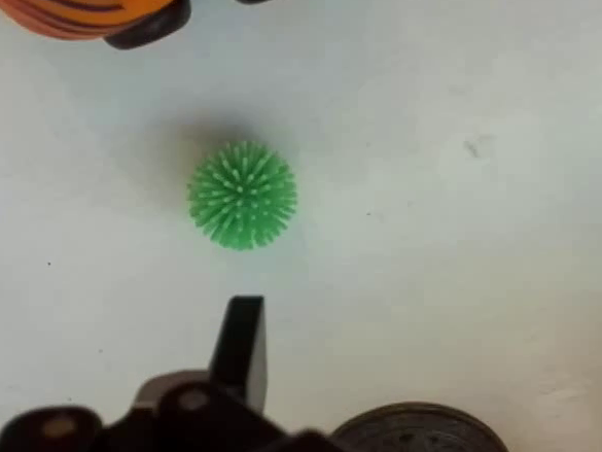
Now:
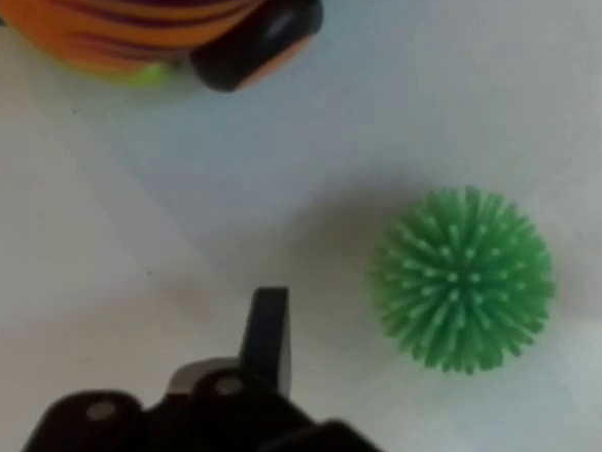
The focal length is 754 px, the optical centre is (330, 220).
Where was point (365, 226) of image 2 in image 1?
[201, 140]
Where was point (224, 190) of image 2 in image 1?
[114, 96]
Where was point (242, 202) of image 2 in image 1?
[124, 106]
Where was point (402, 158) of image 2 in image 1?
[232, 105]
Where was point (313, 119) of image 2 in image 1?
[179, 67]
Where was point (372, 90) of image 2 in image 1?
[221, 58]
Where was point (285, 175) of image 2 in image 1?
[155, 97]
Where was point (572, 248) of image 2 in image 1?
[327, 185]
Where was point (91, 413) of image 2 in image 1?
on the gripper
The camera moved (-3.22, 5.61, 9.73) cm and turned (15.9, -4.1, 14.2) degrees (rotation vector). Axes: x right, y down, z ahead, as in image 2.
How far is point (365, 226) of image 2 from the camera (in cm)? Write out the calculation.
Same point in image 1: (201, 140)
Lens distortion: small
With the camera's turn undone = (201, 140) rotated by (-15.9, 4.1, -14.2) degrees = (265, 376)
Parallax in y = 376 - 226 = 150 px
Pixels from centre = 376 - 220 = 156 px
Depth = (focal length * move down - pixels from centre * move ahead) / parallax = (754 * 5.61 - 156 * 9.73) / 150 = (4229.94 - 1517.88) / 150 = 2712.06 / 150 = 18.1 cm
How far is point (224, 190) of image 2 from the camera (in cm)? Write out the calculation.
Same point in image 1: (114, 96)
Lens distortion: small
With the camera's turn undone = (114, 96) rotated by (-15.9, 4.1, -14.2) degrees = (173, 354)
Parallax in y = 354 - 190 = 164 px
Pixels from centre = 354 - 220 = 134 px
Depth = (focal length * move down - pixels from centre * move ahead) / parallax = (754 * 5.61 - 134 * 9.73) / 164 = (4229.94 - 1303.82) / 164 = 2926.12 / 164 = 17.8 cm
